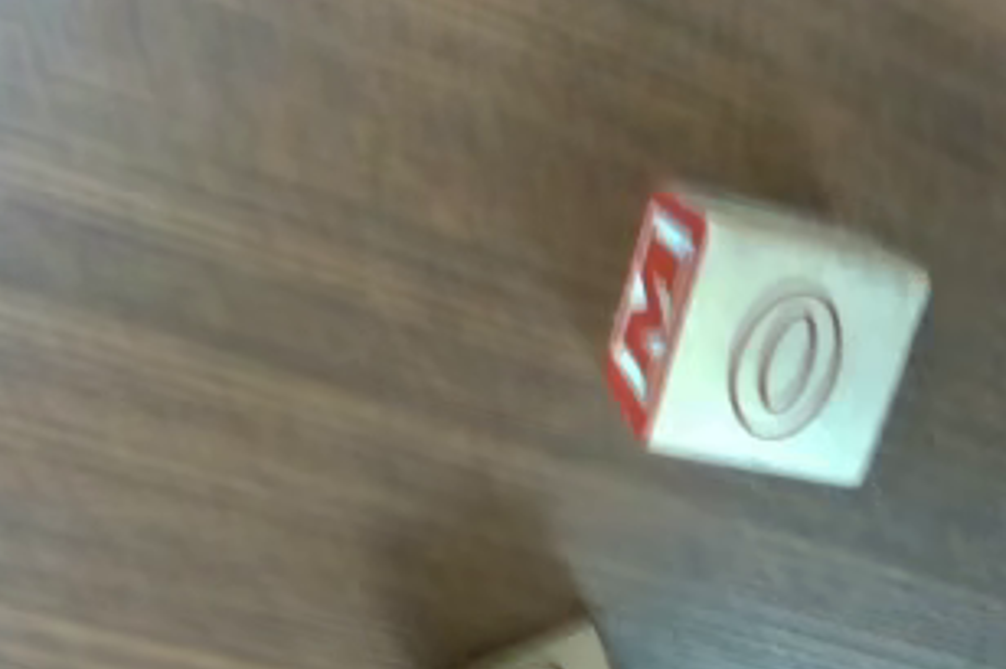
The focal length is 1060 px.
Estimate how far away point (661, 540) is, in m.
0.171
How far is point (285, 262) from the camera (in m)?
0.148
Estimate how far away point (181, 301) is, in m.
0.148
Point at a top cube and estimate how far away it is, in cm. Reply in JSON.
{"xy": [769, 318], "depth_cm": 12.8}
